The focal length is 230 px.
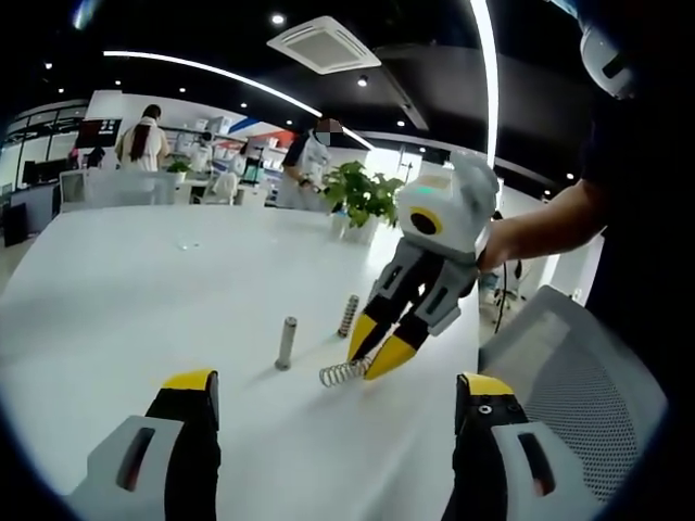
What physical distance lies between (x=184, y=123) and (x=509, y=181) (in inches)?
273.06

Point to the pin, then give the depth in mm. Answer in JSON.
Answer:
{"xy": [285, 342], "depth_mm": 200}

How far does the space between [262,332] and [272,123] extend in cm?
572.7

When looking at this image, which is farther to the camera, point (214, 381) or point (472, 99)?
point (472, 99)

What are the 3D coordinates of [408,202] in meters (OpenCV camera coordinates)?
(0.050, -0.050, 0.160)

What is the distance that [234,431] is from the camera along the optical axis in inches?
5.01

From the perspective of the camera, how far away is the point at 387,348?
0.176 m

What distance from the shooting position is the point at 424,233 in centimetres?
17.3

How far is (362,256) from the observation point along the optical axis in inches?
28.87

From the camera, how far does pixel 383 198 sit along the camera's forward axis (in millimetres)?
848

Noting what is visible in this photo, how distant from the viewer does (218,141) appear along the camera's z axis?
386.2 centimetres

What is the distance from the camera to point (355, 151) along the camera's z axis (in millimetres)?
5281

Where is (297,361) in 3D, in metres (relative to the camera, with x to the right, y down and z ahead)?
(-0.047, 0.099, 0.227)

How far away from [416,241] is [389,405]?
161 millimetres

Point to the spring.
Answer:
[342,372]

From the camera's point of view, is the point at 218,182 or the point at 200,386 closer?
the point at 200,386

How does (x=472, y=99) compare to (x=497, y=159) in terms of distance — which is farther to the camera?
(x=497, y=159)

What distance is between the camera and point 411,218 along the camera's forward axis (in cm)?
17.1

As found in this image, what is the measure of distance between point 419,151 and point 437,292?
5.461m
